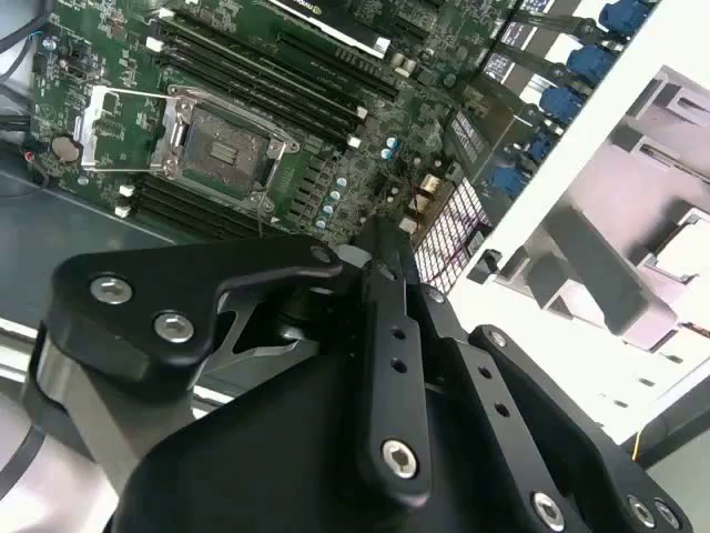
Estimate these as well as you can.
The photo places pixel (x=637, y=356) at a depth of 0.463 m.
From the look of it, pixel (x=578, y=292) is 0.413 m from the camera.
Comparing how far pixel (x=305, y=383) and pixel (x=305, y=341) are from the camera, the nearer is pixel (x=305, y=383).
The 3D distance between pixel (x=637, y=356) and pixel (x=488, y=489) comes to 0.487 m.
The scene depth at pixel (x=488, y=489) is 0.070 m.
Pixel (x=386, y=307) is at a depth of 0.102 m.
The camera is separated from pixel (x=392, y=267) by 0.129 m.
